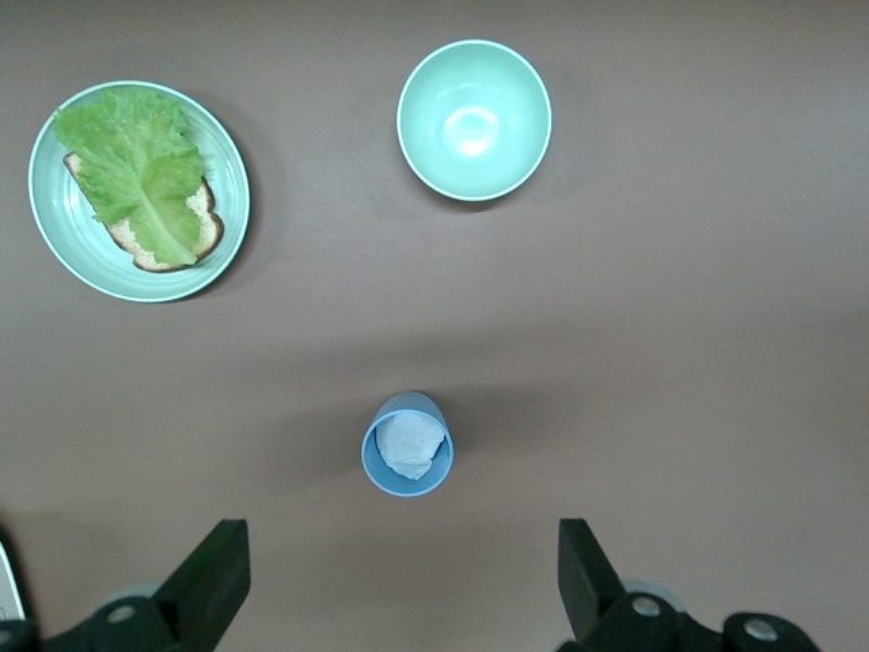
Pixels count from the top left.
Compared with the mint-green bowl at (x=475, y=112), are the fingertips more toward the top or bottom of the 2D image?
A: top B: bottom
B
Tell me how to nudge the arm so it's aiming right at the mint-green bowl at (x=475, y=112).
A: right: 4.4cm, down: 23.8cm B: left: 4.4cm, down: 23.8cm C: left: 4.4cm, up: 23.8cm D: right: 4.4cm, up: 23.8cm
D
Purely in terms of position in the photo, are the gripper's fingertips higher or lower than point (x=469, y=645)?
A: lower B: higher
B
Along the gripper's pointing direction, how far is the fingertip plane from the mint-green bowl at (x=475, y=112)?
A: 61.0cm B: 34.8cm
B
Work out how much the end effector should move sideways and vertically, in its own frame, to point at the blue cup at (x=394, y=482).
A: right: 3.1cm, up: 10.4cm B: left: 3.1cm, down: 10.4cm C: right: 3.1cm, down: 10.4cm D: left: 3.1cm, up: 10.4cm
B
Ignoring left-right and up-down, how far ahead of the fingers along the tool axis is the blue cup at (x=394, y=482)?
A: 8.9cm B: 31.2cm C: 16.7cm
B
